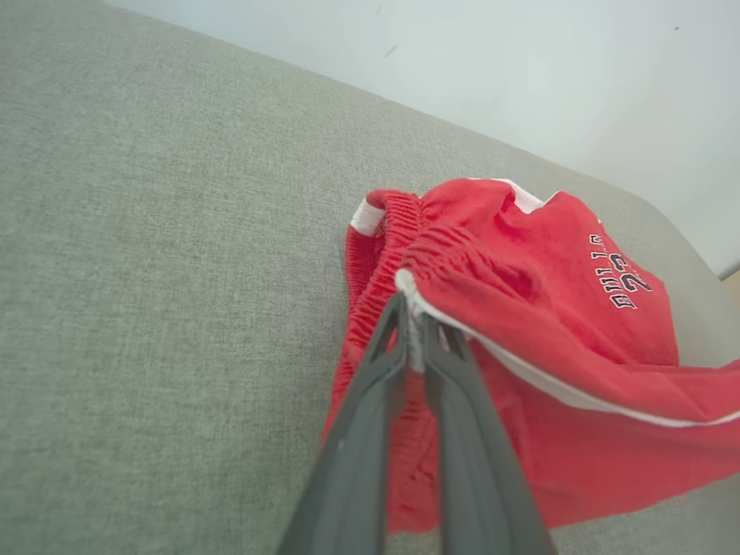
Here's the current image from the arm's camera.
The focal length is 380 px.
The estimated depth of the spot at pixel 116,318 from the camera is 14.1 cm.
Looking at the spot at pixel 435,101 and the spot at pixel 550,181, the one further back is the spot at pixel 435,101.
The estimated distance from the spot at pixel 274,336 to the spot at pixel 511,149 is 35.6 cm.
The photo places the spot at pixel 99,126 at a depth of 19.0 cm.
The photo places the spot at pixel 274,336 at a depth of 15.8 cm.
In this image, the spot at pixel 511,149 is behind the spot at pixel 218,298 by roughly 24.6 cm.
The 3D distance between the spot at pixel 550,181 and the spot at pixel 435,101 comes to 23.9 cm.
